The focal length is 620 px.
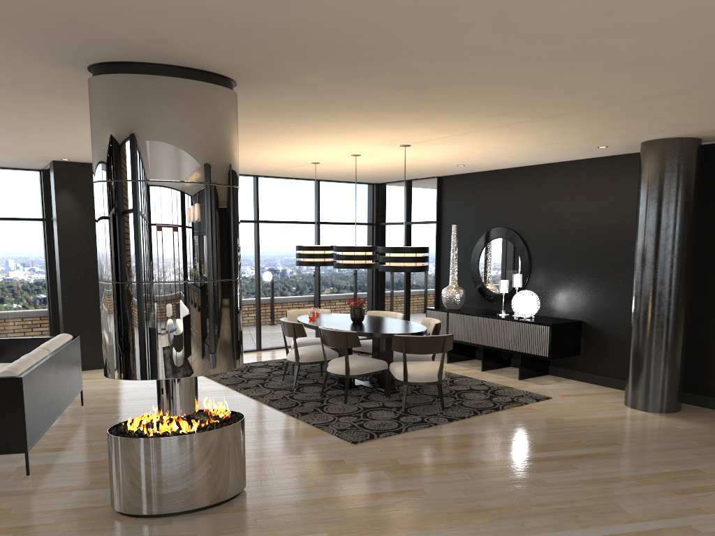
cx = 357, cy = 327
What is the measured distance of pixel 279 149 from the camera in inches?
268

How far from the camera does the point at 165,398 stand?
397 cm

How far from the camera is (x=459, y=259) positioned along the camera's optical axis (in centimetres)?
931

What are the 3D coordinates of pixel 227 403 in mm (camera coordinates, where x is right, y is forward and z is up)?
(-894, 4230, -522)

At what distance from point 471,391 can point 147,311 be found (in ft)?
14.3

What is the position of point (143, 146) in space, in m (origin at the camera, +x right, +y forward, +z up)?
(-1.23, 3.55, 1.04)

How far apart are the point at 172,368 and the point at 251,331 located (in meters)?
6.00

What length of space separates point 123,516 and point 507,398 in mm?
4309

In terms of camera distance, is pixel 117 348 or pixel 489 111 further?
pixel 489 111

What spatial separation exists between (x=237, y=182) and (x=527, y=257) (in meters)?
5.25

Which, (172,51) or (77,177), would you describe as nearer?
(172,51)

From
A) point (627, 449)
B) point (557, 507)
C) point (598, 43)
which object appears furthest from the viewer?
point (627, 449)

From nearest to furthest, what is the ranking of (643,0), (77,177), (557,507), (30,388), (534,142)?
(643,0), (557,507), (30,388), (534,142), (77,177)

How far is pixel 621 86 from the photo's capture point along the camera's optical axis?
4.02 metres

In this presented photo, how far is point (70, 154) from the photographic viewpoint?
23.8ft

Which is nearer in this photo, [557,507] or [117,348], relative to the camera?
[117,348]

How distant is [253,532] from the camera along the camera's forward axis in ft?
12.1

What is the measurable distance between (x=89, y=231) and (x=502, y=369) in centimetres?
582

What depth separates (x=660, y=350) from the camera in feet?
20.4

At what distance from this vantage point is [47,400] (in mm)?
5121

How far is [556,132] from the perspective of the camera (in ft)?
18.8

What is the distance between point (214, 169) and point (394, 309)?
709cm

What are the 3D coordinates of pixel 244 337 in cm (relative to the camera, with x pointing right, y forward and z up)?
(-177, 968, -16)
